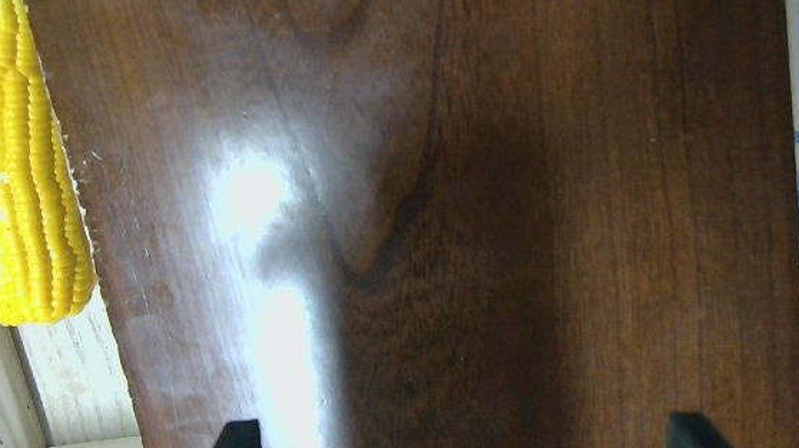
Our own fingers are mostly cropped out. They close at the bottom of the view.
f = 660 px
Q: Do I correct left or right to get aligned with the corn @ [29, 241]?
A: Looks like left.
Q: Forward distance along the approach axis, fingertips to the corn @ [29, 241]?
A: Around 13.7 cm to go.
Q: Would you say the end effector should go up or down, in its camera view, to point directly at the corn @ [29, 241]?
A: Up, in the camera frame.
